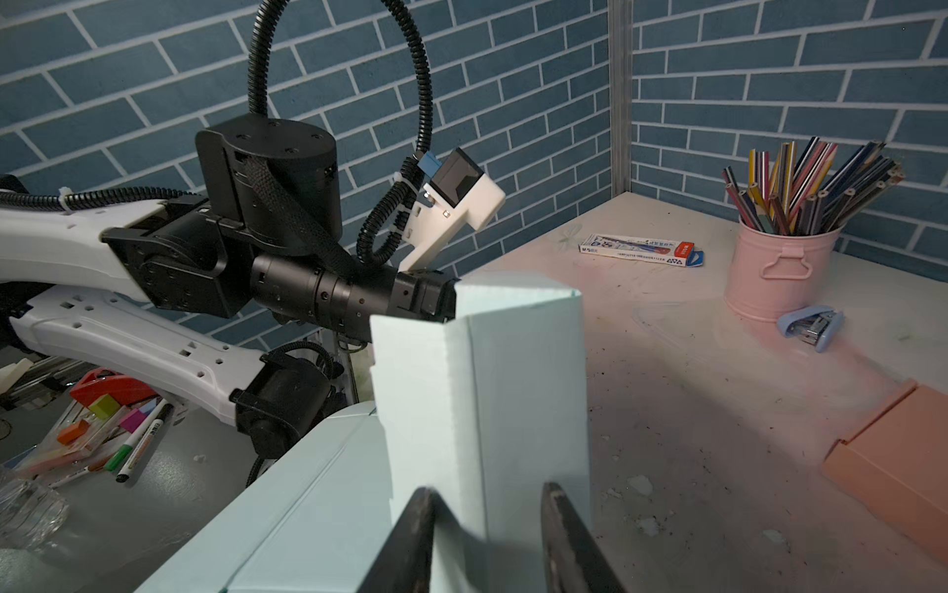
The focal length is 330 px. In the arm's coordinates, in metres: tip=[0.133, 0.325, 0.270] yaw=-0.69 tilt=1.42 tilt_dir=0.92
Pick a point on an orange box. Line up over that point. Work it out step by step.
Orange box: pixel (867, 466)
Where the gripper would land: (478, 501)
Offset right in the image ≈ 0.260 m
Offset up in the image ≈ 0.097 m
Image right, in the arm's axes = (cos(yaw), sin(yaw)) = (cos(-0.69), sin(-0.69)) = (0.771, -0.637)
Image up, in the arm's axes = (-sin(yaw), cos(yaw)) = (0.637, 0.771)
Move = offset right × image right + offset up × image up = 0.260 × (0.771, -0.637) + 0.097 × (0.637, 0.771) = (0.262, -0.091) m
Goal = tip + move = (0.133, 0.325) + (0.262, -0.091) = (0.395, 0.234) m
Distance to move = √(0.262² + (-0.091)²) = 0.277 m
Lined up to begin with (within 0.02 m)? 0.277 ≥ 0.02, so no
